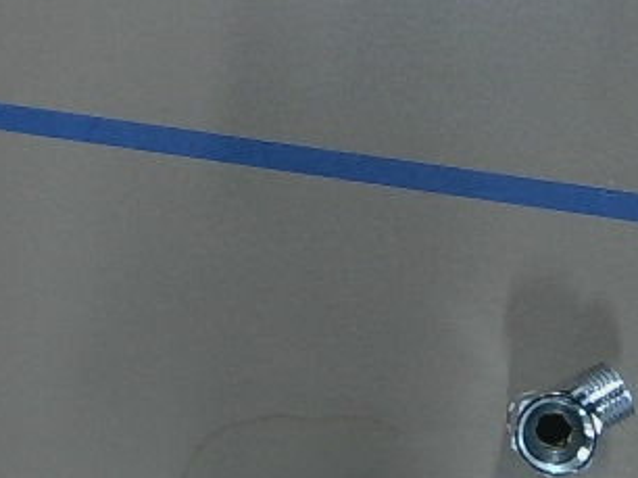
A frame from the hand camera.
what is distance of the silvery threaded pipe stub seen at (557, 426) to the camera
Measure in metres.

Approximately 0.298 metres.

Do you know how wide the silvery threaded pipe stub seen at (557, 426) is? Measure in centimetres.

Roughly 2.3 centimetres.

